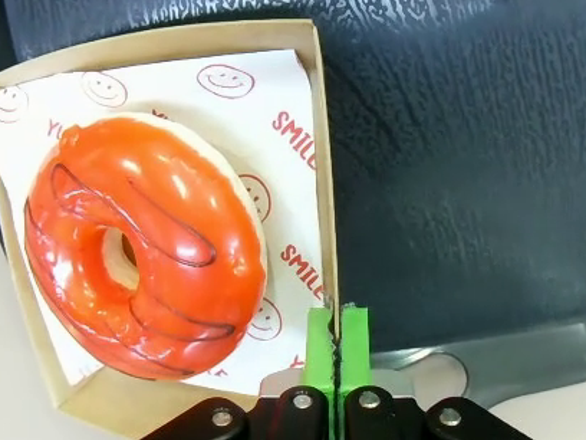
Question: Calculate the distance from the spot at pixel x=260, y=5 to the spot at pixel x=351, y=314.
[A] 11 centimeters
[B] 5 centimeters
Answer: A

Question: What's the spatial distance between the spot at pixel x=237, y=9 and the spot at pixel x=214, y=422?
[A] 20 centimeters
[B] 14 centimeters
Answer: B

Question: Please estimate how far the spot at pixel x=45, y=393 lies from the spot at pixel x=471, y=374.
[A] 5 centimeters
[B] 9 centimeters
[C] 14 centimeters
[D] 24 centimeters
Answer: D

Question: Of the spot at pixel x=260, y=5 and the spot at pixel x=214, y=422, which sits deeper in the scene?
[A] the spot at pixel x=214, y=422
[B] the spot at pixel x=260, y=5
Answer: B

Question: How far away from the viewer does the spot at pixel x=45, y=393 sit?
[A] 13 centimeters
[B] 28 centimeters
Answer: B

